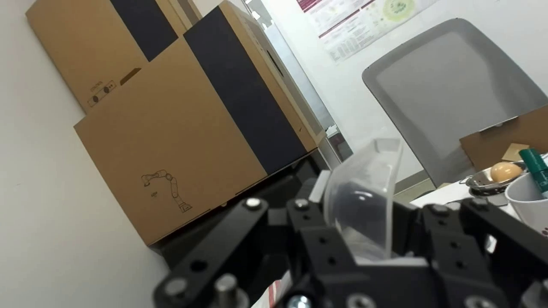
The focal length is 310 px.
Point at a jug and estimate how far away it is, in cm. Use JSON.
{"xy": [361, 214], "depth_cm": 14.4}
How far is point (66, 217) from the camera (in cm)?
103.2
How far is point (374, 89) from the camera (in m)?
1.106
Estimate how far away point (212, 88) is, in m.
1.037
